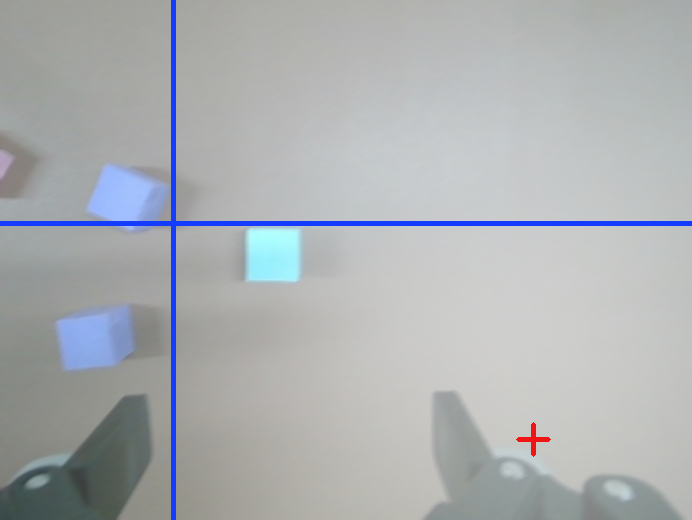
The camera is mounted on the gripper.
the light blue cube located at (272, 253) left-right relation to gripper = Left
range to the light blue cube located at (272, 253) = 0.54 m
